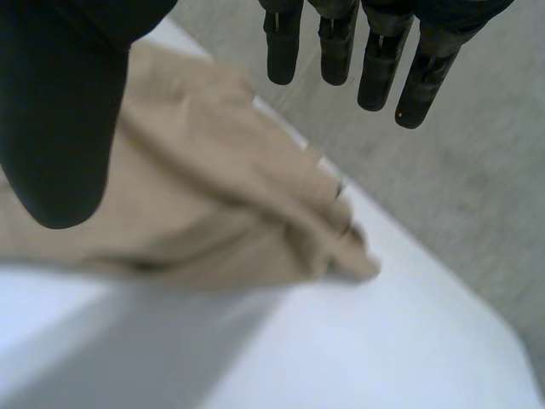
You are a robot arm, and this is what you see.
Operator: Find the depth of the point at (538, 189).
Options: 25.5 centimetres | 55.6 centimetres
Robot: 55.6 centimetres
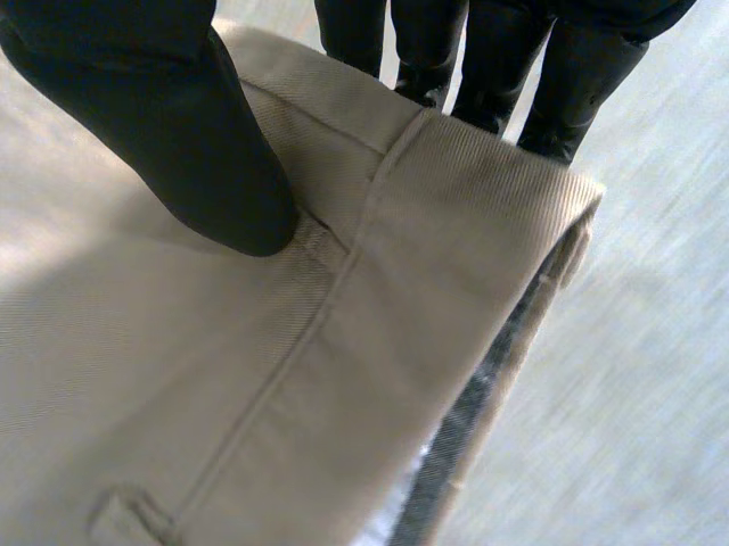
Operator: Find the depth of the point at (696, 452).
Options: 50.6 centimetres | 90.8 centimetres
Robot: 50.6 centimetres
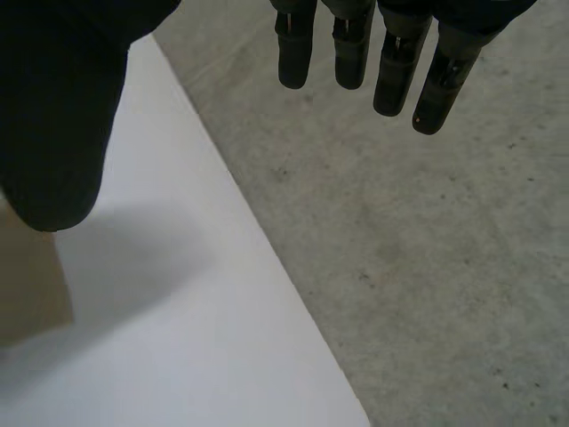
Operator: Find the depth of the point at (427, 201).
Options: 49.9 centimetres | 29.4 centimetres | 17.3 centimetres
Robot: 49.9 centimetres
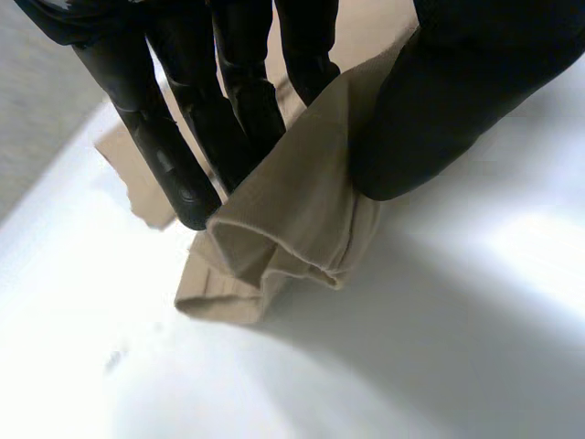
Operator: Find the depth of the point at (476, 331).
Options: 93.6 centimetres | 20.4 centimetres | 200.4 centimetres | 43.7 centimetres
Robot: 20.4 centimetres
